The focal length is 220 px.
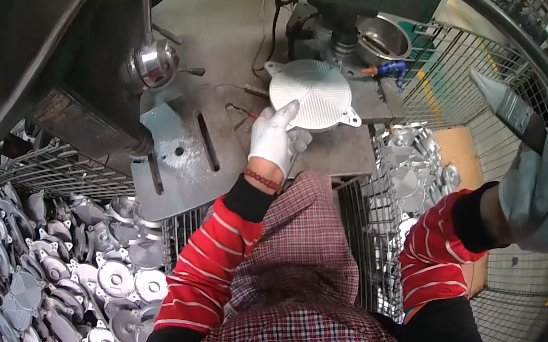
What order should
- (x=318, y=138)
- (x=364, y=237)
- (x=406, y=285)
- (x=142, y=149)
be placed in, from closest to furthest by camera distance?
1. (x=406, y=285)
2. (x=142, y=149)
3. (x=318, y=138)
4. (x=364, y=237)

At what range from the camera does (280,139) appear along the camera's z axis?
30.9 centimetres

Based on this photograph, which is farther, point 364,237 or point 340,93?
point 364,237

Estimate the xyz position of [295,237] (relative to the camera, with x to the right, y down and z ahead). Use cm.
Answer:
(5.5, 16.4, 52.7)

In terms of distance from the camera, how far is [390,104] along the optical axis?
362 mm

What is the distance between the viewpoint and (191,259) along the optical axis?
0.969ft

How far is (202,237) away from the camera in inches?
12.22

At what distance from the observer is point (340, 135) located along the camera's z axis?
2.362 feet

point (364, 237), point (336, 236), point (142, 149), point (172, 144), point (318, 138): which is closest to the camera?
point (142, 149)

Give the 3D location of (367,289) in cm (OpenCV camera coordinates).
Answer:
(40.4, 51.5, 79.5)

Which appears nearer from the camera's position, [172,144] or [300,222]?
[172,144]

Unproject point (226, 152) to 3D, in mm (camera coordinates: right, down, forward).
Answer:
(-94, -36, 433)

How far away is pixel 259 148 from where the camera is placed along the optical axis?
0.995ft

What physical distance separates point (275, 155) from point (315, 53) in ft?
0.826

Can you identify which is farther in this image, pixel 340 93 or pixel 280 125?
pixel 340 93

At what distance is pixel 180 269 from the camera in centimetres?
29.6

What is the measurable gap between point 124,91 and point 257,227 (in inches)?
10.53

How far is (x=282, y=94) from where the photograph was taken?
35.0 centimetres

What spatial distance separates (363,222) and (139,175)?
0.834 meters

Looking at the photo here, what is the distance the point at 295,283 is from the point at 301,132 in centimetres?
32.1

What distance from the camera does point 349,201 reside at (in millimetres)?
983

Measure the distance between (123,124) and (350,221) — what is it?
980 millimetres

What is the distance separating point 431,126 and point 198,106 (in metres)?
1.294
